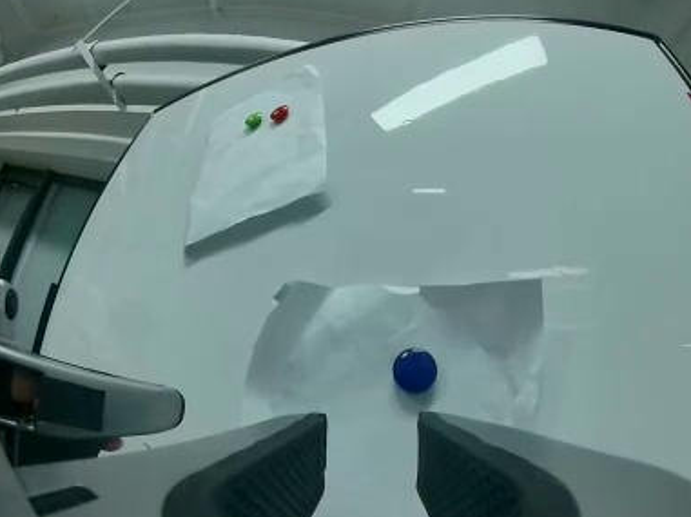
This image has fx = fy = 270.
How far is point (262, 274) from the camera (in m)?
0.251
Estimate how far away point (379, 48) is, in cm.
35.6
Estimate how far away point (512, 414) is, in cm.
15.1
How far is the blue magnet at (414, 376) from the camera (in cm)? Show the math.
Real size ≈ 3.0 cm
Edge pixels: (414, 349), (414, 394)
Size in pixels = 394 − 349 = 45 px
Depth = focal length × real size / size in pixels = 270 × 3.0 / 45 = 18.0 cm
